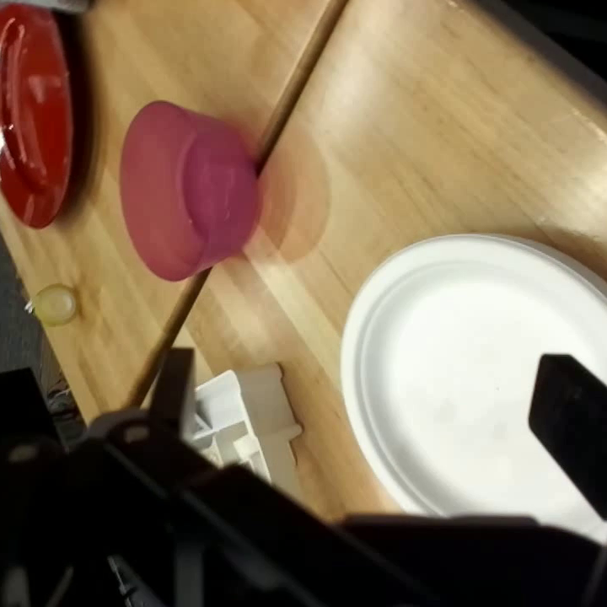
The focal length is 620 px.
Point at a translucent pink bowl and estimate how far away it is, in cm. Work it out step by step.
Pixel: (189, 186)
Endpoints: (178, 106), (199, 270)
Span in the image = sqrt((199 - 178)**2 + (270 - 106)**2) = 165 px
Physical span ~ 10.6 cm
Distance = focal length * physical span / span in the image = 620 * 10.6 / 165 = 39.8 cm
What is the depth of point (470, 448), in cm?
30.5
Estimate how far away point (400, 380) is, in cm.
32.3
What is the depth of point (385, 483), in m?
0.321
